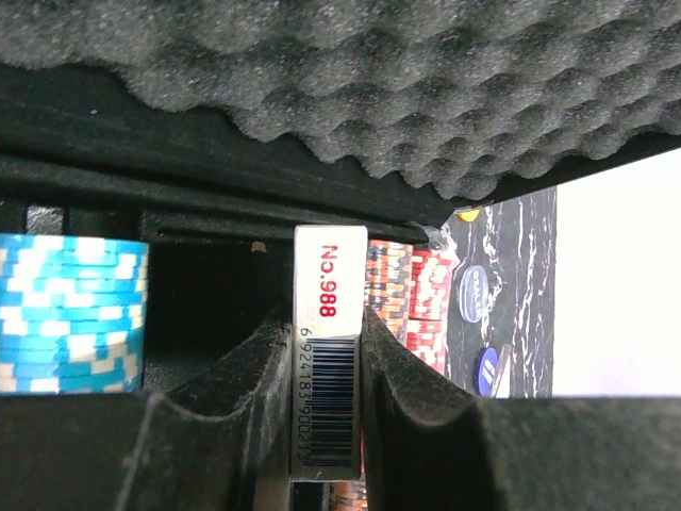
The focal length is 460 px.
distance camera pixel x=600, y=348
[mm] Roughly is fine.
641 mm.

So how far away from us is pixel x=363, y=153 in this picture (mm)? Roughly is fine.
185 mm.

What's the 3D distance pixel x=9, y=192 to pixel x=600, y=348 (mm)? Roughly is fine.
706 mm.

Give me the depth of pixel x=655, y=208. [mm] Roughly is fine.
588 mm.

